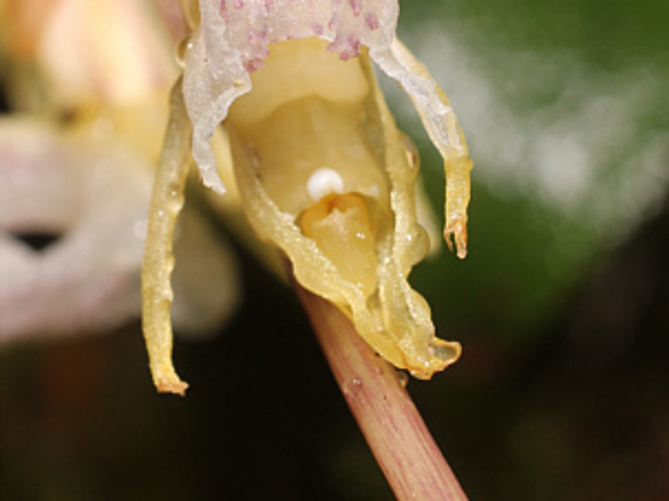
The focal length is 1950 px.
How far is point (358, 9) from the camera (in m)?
0.073
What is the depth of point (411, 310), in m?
0.070
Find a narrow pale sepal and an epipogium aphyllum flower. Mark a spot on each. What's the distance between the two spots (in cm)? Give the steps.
Narrow pale sepal: at (164, 246), depth ≈ 7.3 cm
Epipogium aphyllum flower: at (294, 73), depth ≈ 7.5 cm
Difference across the image ≈ 0.8 cm
Depth difference = 7.5 - 7.3 = 0.2 cm
Total distance = √(difference across the image² + depth difference²) = √(0.8² + 0.2²) = 0.8 cm
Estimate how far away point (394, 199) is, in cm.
7.3
